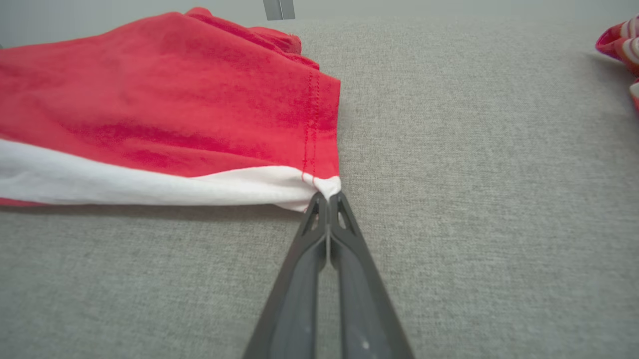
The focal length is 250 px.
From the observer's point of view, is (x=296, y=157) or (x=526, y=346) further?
(x=296, y=157)

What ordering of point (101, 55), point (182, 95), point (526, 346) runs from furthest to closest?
point (101, 55) → point (182, 95) → point (526, 346)

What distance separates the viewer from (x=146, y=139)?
141 mm

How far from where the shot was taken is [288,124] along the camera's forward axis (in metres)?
0.14

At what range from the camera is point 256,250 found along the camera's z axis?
0.12 metres

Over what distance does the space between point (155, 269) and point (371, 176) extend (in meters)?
0.12

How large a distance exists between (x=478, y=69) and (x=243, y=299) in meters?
0.23

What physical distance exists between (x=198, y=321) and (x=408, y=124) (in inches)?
6.01

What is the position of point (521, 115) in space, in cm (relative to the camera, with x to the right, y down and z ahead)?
(12.9, -4.0, 15.4)

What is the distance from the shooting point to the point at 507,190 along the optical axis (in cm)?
12.3

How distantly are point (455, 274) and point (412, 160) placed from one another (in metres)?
0.06

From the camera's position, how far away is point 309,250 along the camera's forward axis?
7.4cm

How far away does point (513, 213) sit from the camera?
116 millimetres

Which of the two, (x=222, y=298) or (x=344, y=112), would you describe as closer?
(x=222, y=298)

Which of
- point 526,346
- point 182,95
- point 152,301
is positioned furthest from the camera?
point 182,95

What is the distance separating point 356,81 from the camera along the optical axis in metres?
0.19

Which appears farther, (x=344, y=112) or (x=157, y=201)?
(x=344, y=112)

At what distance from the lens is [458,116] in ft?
0.52

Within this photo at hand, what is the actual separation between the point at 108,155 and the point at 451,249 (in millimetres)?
187

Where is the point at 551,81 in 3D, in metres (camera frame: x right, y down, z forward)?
(0.171, -0.072, 0.175)

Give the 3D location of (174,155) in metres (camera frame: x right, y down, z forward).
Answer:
(-0.080, -0.013, 0.135)

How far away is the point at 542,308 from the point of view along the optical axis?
94 millimetres

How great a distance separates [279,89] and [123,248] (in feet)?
0.39
